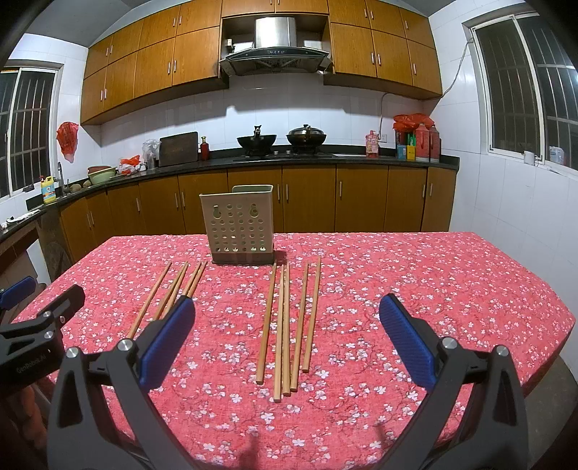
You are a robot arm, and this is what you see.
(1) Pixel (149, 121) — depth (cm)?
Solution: The camera is 174.7 cm from pixel (149, 121).
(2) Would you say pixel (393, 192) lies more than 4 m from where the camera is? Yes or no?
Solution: no
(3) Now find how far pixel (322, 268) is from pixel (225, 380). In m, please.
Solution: It comes to 0.278 m.
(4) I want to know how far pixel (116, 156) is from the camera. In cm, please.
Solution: Close to 182.9 cm.
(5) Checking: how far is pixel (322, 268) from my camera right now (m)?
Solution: It's roughly 0.420 m from the lens.
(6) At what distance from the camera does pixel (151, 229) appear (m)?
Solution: I'd estimate 1.582 m.
